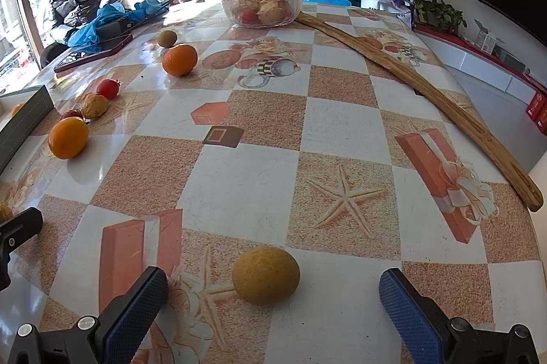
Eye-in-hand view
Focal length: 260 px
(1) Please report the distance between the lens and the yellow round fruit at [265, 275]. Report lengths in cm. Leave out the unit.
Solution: 9.5
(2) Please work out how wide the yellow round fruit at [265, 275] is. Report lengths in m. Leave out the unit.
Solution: 0.028
